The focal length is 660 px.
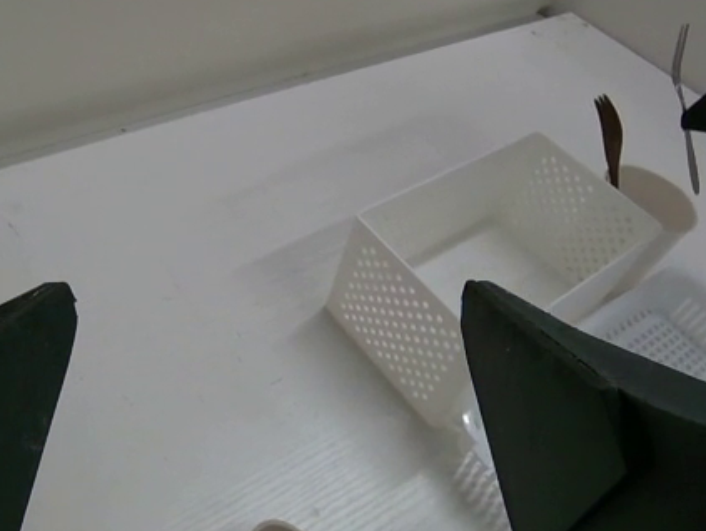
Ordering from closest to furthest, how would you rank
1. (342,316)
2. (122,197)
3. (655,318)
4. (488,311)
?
(488,311)
(342,316)
(122,197)
(655,318)

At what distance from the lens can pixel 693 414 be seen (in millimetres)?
76

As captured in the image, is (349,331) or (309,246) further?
(309,246)

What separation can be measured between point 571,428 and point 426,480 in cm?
34.6

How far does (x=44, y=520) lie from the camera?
351mm

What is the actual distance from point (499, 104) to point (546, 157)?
0.220 meters

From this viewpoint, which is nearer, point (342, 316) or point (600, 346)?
point (600, 346)

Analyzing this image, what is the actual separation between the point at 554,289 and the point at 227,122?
0.325m

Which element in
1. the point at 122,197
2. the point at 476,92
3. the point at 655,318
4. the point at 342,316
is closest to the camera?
the point at 342,316

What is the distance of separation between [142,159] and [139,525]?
0.304 m

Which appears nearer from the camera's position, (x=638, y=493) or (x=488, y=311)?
(x=638, y=493)

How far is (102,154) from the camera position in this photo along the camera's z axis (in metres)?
0.537

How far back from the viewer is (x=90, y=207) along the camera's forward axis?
1.630 ft

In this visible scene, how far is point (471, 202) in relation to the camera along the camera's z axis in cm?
54.1

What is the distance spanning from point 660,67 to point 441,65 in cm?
32.6

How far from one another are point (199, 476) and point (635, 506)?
345mm

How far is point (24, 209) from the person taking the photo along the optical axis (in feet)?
1.573

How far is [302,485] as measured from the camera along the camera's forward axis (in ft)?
1.320

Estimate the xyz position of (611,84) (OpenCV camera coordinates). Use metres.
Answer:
(0.315, -0.222, 0.817)

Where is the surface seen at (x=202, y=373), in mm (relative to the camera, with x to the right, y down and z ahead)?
(-100, 71, 432)

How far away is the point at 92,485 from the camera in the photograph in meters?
0.370

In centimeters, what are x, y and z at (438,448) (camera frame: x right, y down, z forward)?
(5.4, 11.9, 44.1)

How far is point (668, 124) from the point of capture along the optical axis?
0.783 meters
